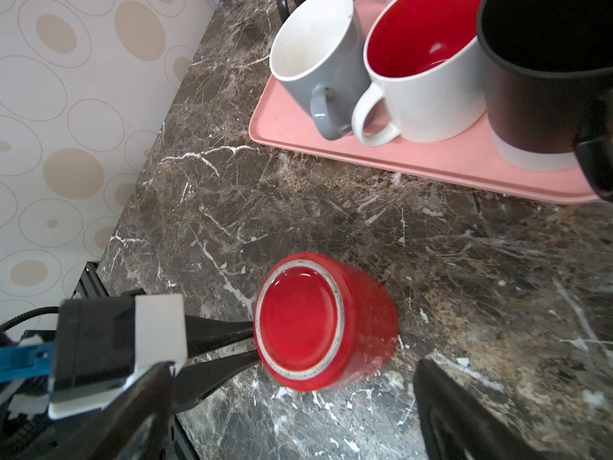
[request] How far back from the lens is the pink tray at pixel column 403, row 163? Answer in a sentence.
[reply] The depth of the pink tray at pixel column 403, row 163 is 25 centimetres.
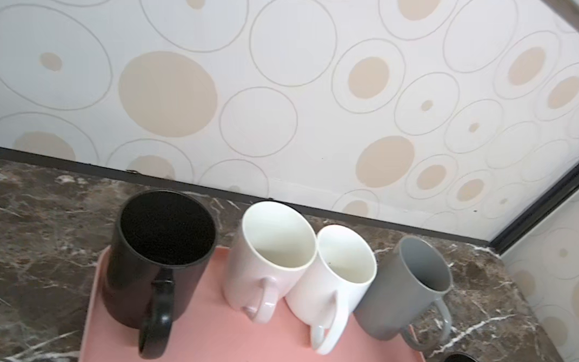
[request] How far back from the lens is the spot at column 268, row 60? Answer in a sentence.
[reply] The depth of the spot at column 268, row 60 is 45 centimetres.
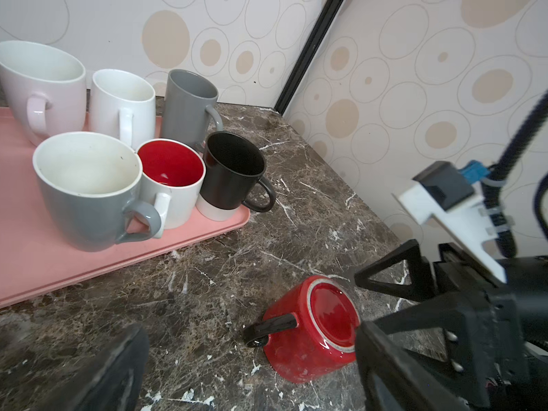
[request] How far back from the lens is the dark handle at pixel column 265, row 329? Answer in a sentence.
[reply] The depth of the dark handle at pixel column 265, row 329 is 24 centimetres.
